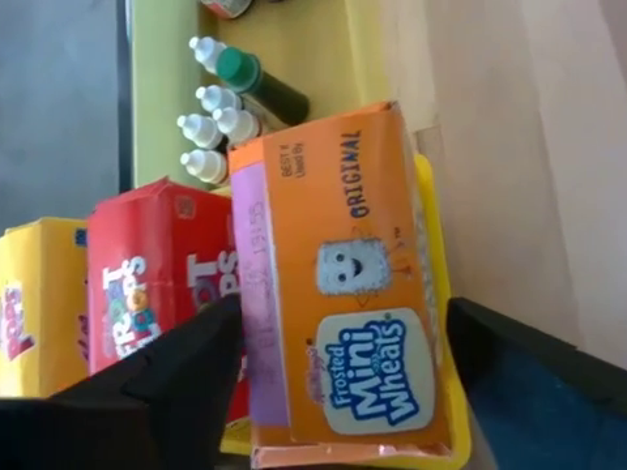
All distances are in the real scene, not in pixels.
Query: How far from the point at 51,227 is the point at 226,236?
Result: About 6.3 cm apart.
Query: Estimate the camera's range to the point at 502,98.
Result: Close to 20.1 cm.
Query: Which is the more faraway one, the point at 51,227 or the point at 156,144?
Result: That's the point at 156,144.
